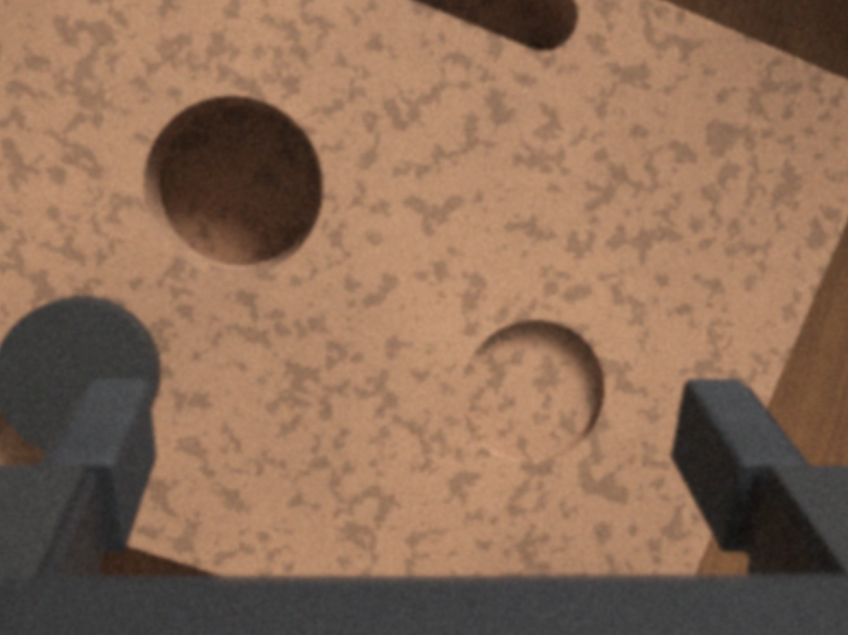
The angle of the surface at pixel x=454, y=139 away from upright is 90 degrees.
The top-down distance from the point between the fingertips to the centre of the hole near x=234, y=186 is 5cm.
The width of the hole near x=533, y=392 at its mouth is 3cm.
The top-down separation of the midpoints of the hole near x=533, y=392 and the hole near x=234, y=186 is 8cm.
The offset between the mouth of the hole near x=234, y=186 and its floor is 3cm.
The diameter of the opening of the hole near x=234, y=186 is 4cm.
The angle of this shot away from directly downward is 12 degrees.
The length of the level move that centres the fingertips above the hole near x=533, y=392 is 4cm.
